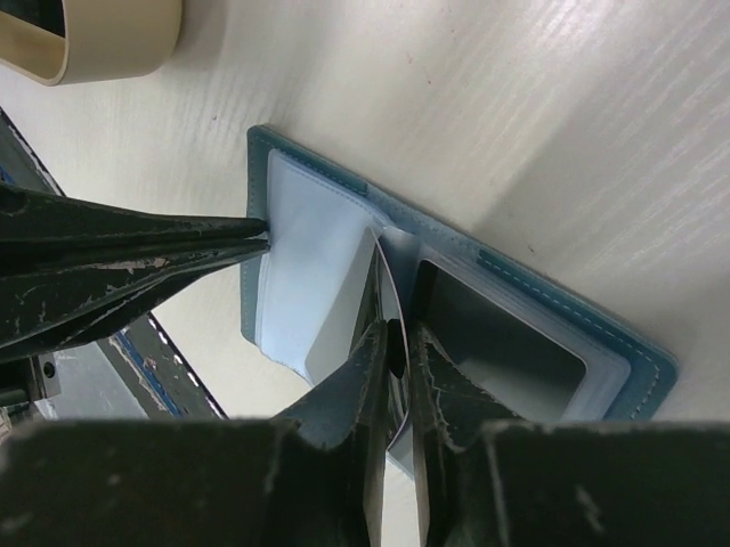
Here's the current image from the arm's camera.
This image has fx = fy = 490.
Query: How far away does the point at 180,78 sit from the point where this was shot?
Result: It's 8.2 inches away.
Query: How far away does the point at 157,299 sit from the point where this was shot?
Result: It's 7.8 inches away.
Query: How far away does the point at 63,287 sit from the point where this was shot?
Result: It's 5.7 inches away.
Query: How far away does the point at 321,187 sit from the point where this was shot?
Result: It's 6.5 inches away.
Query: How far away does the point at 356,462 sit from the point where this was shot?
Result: It's 2.8 inches away.
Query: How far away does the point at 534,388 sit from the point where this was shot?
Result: It's 5.3 inches away.
